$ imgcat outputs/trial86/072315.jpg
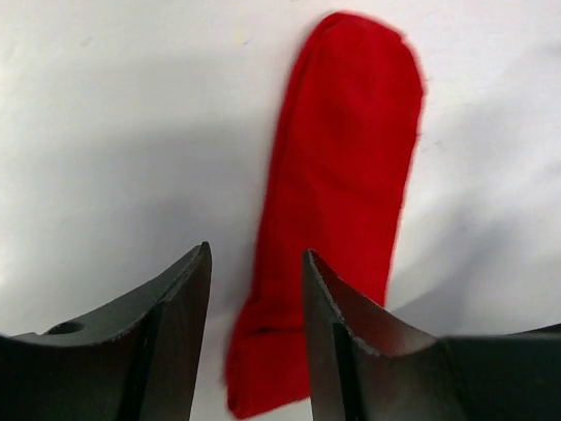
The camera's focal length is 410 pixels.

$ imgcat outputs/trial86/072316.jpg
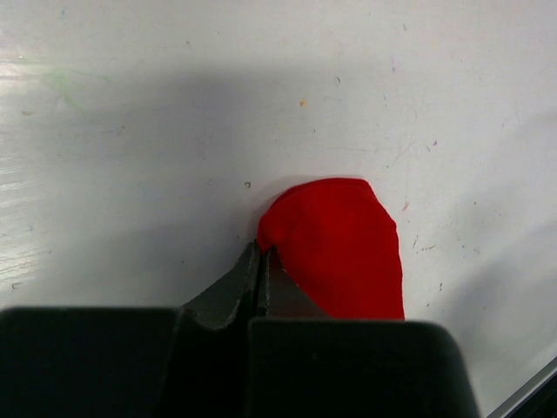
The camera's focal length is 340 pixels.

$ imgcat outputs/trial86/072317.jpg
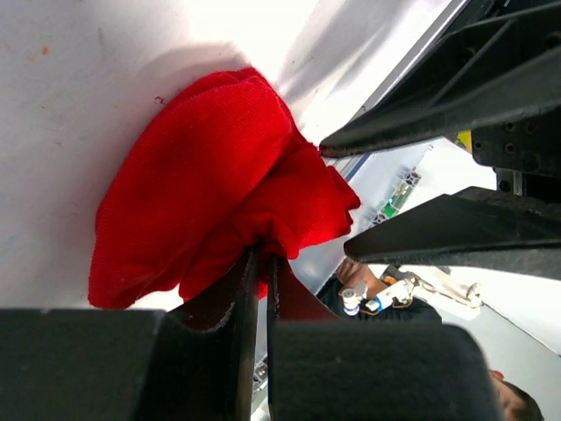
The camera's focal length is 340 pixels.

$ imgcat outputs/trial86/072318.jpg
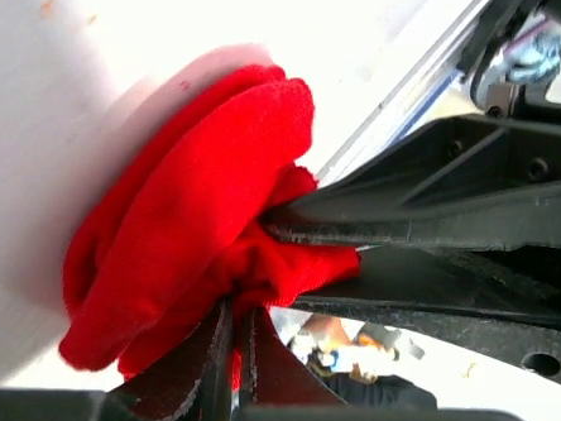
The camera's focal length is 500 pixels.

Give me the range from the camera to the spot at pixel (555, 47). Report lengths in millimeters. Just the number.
770

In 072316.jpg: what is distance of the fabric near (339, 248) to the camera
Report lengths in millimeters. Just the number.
164

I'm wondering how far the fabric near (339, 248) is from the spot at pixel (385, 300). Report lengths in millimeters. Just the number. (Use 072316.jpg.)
43

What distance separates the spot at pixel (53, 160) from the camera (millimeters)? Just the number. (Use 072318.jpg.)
78

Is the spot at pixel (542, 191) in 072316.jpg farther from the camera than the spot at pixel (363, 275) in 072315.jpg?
yes

